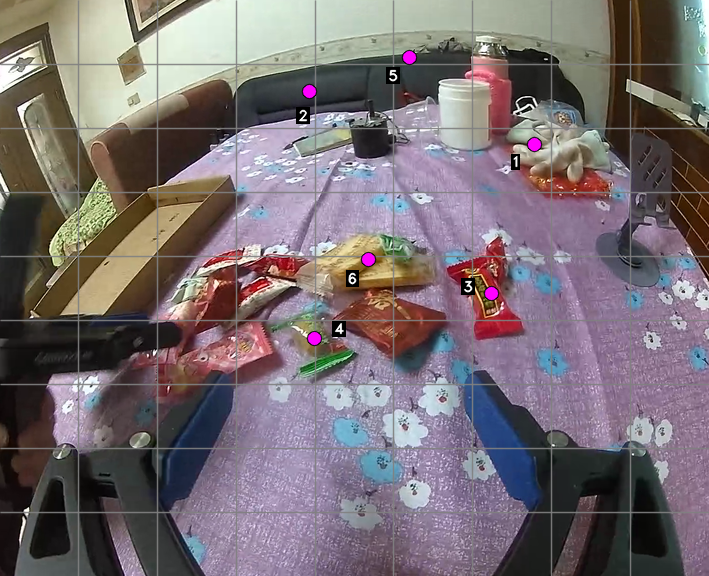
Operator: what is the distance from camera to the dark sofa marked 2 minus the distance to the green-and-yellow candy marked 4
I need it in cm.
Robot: 117.0
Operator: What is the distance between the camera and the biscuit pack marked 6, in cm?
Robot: 25.0
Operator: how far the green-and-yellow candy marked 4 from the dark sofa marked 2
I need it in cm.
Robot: 158.1
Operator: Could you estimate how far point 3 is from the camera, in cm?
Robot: 20.7
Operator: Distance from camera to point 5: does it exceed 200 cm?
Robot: No.
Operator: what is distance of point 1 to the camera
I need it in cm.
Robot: 39.5
